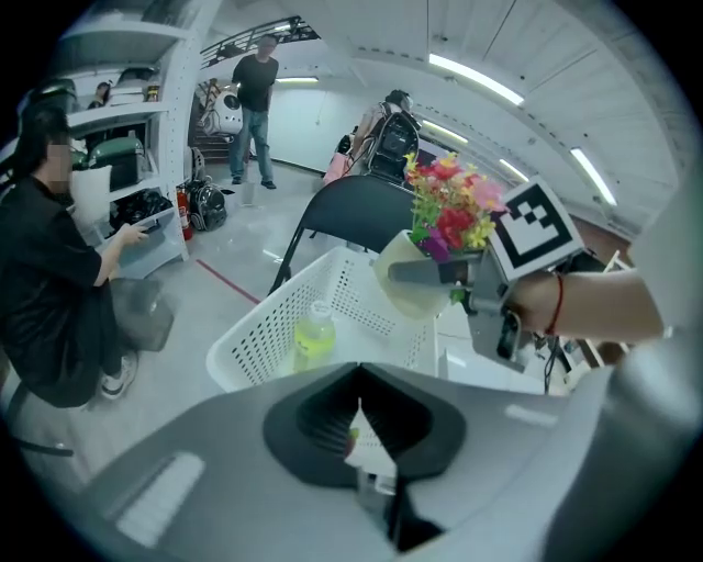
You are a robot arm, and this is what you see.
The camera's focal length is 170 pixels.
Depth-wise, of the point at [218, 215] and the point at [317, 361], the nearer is the point at [317, 361].
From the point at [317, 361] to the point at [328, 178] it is 164.5 cm.
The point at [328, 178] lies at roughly 143.7 cm from the camera.
